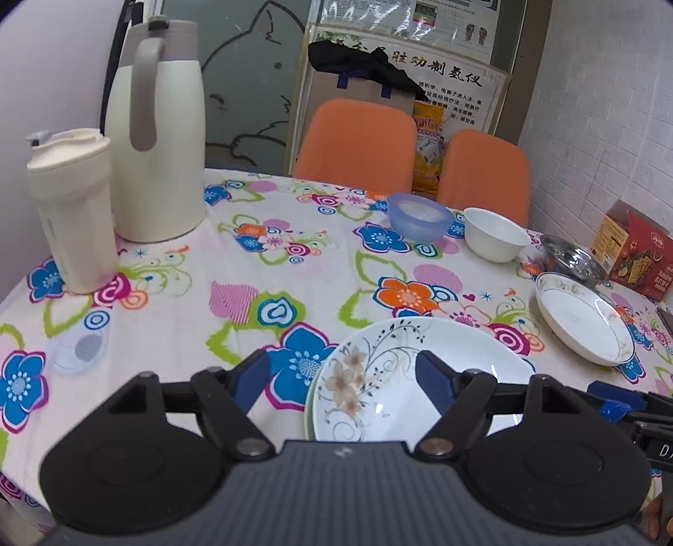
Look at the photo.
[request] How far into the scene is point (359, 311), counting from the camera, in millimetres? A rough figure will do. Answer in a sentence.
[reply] From the lens, point (359, 311) is about 289 mm away.
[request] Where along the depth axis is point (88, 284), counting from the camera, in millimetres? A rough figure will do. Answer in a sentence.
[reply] The camera sees point (88, 284) at a depth of 223 mm.
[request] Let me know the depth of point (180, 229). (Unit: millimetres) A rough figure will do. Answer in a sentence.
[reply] Looking through the camera, point (180, 229) is about 332 mm away.
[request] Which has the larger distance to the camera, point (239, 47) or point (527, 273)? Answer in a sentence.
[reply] Of point (239, 47) and point (527, 273), the more remote from the camera is point (239, 47).
